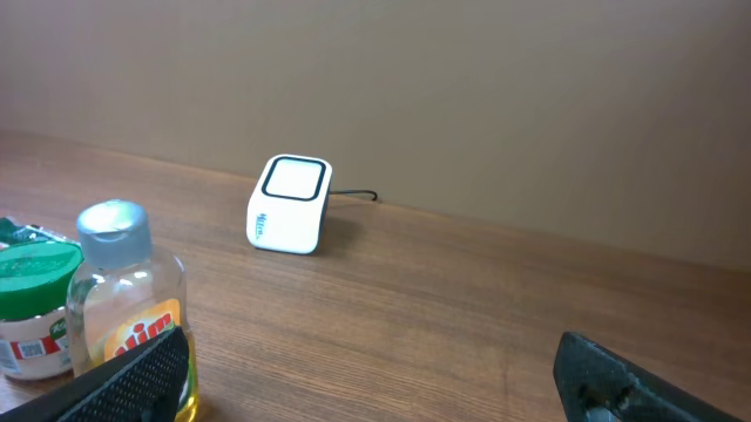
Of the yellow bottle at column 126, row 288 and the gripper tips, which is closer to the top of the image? The yellow bottle at column 126, row 288 is closer to the top edge than the gripper tips.
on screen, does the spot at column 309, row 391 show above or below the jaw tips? In the shot, the spot at column 309, row 391 is below the jaw tips.
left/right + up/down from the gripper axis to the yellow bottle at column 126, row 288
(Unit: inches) It's 5.0 in left and 1.9 in down.
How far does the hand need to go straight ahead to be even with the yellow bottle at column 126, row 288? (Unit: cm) 8.9 cm.
